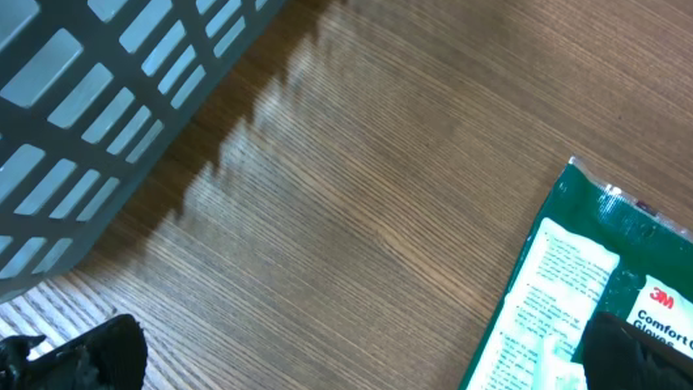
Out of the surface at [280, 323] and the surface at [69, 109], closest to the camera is the surface at [69, 109].
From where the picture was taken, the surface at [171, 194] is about 10.8in away.
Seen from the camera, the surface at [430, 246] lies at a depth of 10.6in.
